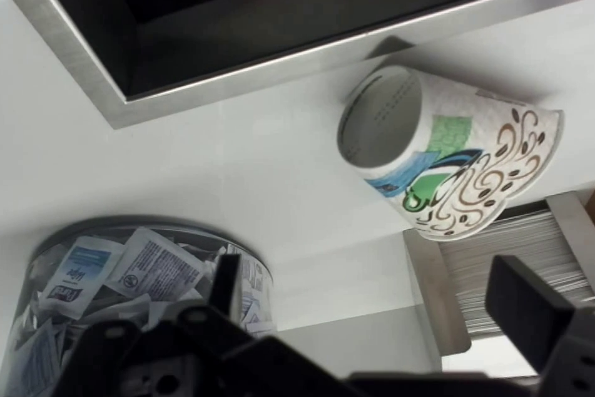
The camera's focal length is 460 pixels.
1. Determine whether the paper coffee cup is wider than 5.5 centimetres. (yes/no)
Yes
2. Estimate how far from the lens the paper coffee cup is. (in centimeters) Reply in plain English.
Somewhere near 23.0 centimetres.
